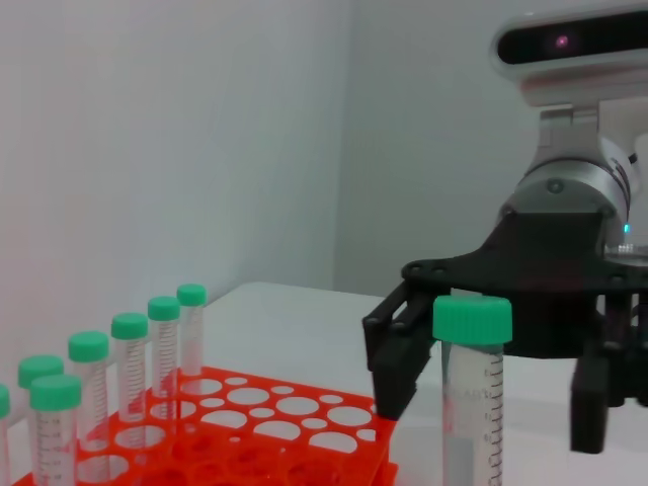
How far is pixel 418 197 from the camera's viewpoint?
3.879 feet

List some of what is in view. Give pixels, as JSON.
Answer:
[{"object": "tube", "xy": [471, 406]}, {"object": "rack", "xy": [305, 406]}]

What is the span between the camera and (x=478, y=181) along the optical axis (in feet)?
3.762

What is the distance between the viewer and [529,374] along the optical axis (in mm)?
592

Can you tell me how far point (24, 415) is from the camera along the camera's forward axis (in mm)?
480

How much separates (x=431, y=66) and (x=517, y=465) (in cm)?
84.4

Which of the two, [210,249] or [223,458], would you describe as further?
[210,249]

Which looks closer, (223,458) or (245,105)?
(223,458)

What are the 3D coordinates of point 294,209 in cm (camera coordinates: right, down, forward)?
(-3.7, -5.9, 98.8)

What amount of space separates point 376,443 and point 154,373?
0.149 metres

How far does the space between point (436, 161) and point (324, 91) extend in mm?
259

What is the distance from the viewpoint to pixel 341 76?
113.5 centimetres

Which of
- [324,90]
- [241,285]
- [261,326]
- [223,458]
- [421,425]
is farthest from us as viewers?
[324,90]

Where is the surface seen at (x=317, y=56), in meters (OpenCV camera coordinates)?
(0.000, -0.308, 1.003)

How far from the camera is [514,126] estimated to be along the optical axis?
3.646 ft

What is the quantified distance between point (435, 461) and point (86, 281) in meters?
0.319

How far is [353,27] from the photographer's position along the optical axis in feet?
3.788

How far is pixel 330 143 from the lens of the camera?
112.4 centimetres
